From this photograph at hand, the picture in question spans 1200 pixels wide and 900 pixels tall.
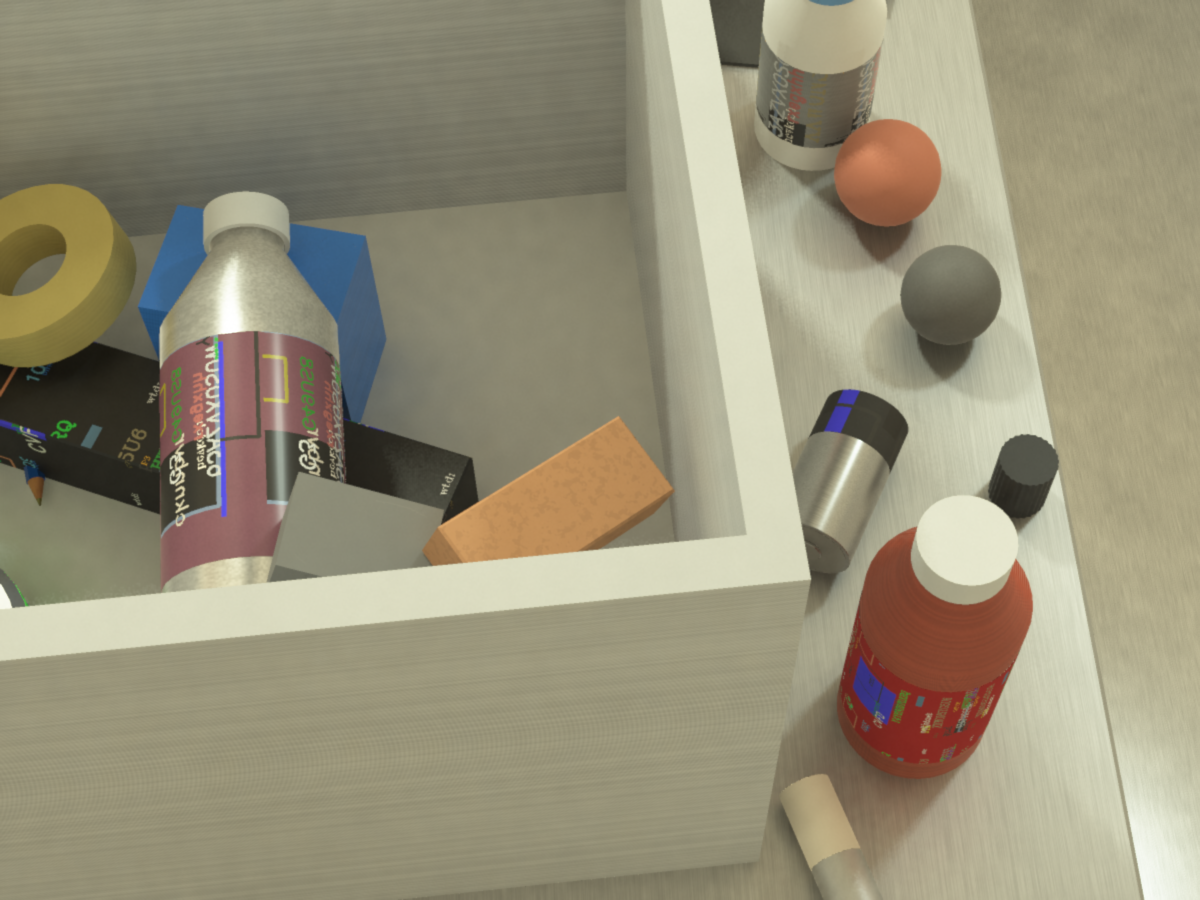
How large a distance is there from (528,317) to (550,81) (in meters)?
0.09

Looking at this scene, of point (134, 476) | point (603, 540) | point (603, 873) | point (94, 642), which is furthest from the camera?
point (134, 476)

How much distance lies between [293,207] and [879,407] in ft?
0.83

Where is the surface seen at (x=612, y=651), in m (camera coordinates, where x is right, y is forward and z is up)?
(0.003, 0.492, -0.051)

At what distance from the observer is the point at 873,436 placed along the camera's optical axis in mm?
704

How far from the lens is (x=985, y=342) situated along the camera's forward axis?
761 millimetres

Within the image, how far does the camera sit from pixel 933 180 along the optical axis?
2.505ft

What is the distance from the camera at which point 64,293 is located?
692 mm

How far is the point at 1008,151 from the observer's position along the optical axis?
1.89m

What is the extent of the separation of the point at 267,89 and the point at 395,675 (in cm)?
30.7

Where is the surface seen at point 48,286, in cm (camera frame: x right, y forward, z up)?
(-19.9, 69.5, 5.9)

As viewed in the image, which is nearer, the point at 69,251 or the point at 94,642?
the point at 94,642

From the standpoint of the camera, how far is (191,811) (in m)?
0.56

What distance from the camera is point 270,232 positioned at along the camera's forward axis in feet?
2.21

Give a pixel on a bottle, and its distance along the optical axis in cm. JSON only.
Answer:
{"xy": [934, 639], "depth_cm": 58.7}

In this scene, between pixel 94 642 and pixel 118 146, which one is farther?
pixel 118 146

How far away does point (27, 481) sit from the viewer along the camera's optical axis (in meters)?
0.73

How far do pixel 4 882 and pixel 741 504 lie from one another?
277 mm
